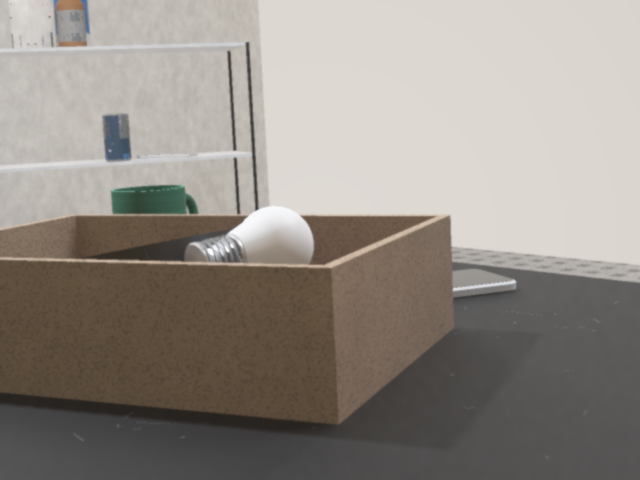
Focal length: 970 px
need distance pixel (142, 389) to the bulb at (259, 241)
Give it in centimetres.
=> 10.7 cm
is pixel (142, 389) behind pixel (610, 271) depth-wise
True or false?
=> False
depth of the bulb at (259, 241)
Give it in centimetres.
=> 54.7 cm
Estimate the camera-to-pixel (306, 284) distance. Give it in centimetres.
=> 45.1 cm
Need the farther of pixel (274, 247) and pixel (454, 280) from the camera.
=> Pixel (454, 280)
